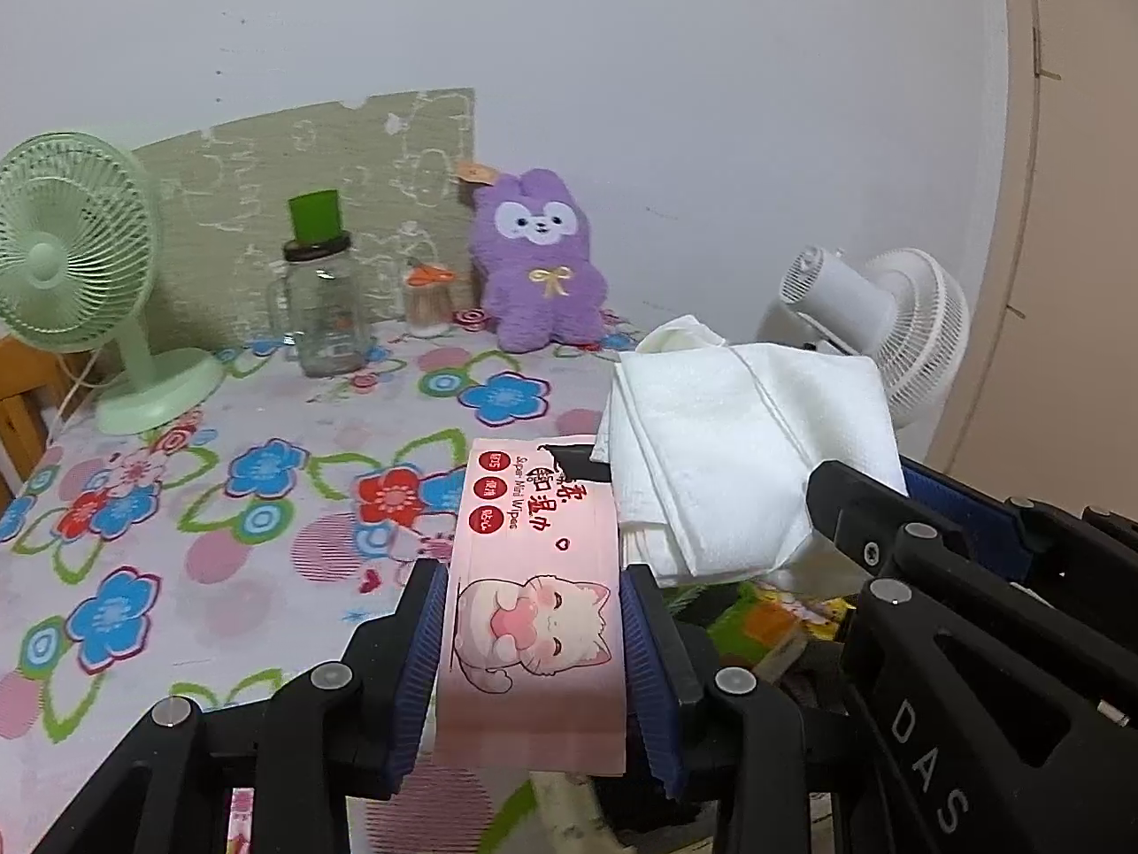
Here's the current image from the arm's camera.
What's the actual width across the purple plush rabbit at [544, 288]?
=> Just about 11.6 cm.
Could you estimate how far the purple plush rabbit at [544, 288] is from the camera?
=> Around 54.7 cm.
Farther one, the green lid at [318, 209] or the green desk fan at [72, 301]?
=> The green lid is the more distant one.
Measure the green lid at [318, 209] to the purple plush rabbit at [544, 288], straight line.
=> approx 24.2 cm
